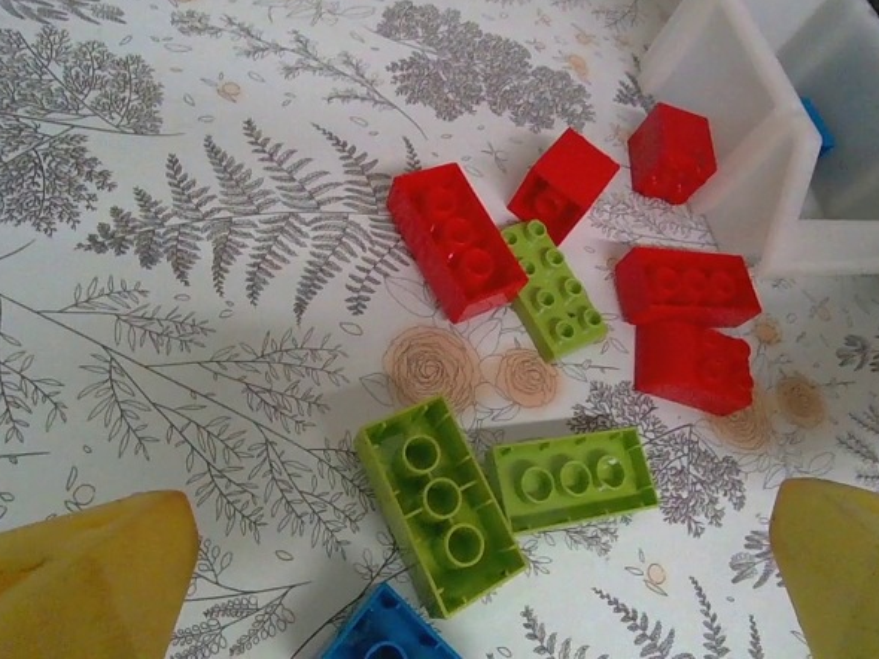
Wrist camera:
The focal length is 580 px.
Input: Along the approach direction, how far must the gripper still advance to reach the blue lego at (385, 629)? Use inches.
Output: The axial distance from the jaws to the blue lego at (385, 629) is 1.7 inches.
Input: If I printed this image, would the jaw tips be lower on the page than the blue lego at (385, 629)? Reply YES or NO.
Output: NO.
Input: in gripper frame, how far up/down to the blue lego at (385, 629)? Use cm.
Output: The up/down move of the end effector in its own frame that lines it up with the blue lego at (385, 629) is 9.2 centimeters down.
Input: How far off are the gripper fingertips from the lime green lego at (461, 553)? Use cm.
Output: Measured at the fingertips, my distance to the lime green lego at (461, 553) is 10.6 centimeters.
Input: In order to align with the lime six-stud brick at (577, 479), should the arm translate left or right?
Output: The side of the gripper that the lime six-stud brick at (577, 479) is on is the right.
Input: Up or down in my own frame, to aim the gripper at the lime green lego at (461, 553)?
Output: In the end effector's frame, the vertical direction toward the lime green lego at (461, 553) is down.
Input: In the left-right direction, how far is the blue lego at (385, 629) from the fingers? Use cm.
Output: The sideways correction needed to align the end effector with the blue lego at (385, 629) is 2.8 centimeters left.
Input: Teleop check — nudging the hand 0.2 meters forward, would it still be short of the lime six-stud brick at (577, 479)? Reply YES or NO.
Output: NO.
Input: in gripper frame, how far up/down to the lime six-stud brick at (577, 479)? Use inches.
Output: The TCP, moving up or down in the tool frame to center on the lime six-stud brick at (577, 479), needs to go 3.4 inches down.
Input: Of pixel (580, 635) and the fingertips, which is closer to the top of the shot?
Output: The fingertips are nearer the top of the shot than pixel (580, 635).
